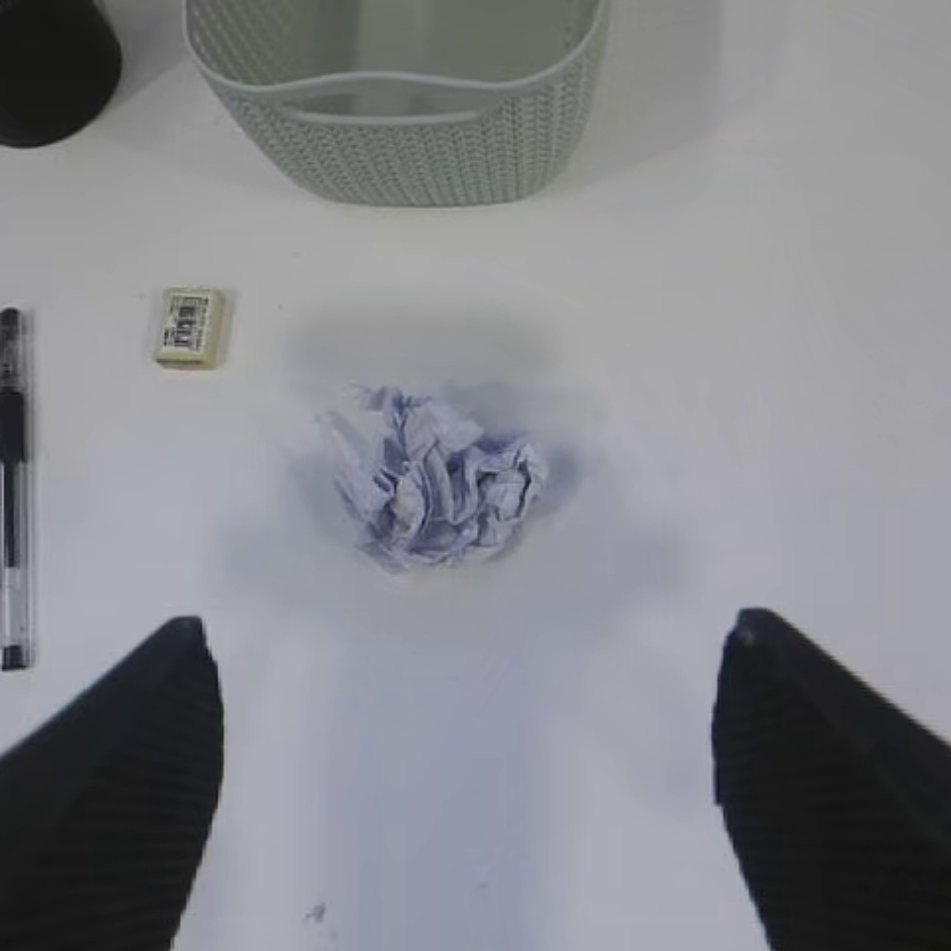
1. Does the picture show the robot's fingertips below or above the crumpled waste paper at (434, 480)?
In the picture, the robot's fingertips are below the crumpled waste paper at (434, 480).
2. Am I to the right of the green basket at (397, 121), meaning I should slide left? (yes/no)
yes
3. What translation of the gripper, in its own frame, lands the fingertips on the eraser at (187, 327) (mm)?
The fingertips will meet the eraser at (187, 327) after a gripper-frame move of 105 mm left, 49 mm down and 280 mm forward.
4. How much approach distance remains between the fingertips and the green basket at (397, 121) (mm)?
About 251 mm along the axis.
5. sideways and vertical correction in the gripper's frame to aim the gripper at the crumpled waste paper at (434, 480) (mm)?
The gripper should go 5 mm left and 76 mm down.
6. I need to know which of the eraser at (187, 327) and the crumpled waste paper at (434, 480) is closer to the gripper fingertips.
Pretty sure it's the crumpled waste paper.
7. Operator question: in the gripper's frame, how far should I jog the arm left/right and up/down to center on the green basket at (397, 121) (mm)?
To line the gripper up with the green basket at (397, 121) in its own frame, it should move 17 mm left and 34 mm up.
